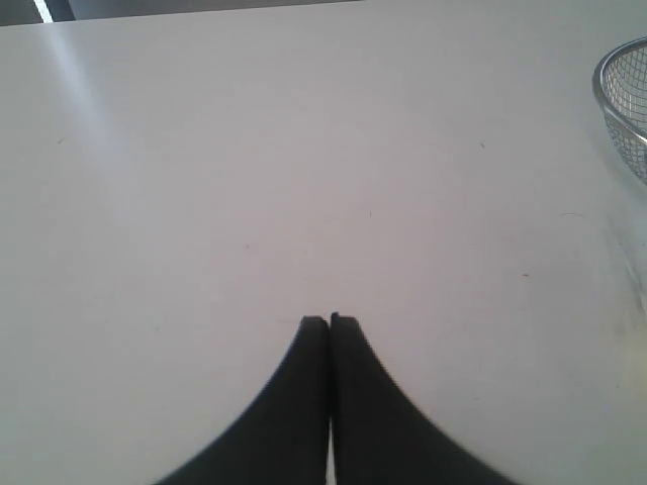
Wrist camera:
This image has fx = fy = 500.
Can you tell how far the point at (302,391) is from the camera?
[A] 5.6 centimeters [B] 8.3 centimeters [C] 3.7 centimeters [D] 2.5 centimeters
[B]
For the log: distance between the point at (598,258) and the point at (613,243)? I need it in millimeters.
19 millimeters
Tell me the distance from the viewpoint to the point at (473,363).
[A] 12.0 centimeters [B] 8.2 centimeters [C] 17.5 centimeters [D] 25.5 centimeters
[D]
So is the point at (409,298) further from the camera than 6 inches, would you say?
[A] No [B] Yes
[B]
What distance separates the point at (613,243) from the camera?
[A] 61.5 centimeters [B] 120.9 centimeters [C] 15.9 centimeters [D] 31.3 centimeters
[D]
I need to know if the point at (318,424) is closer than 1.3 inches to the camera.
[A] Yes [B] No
[B]
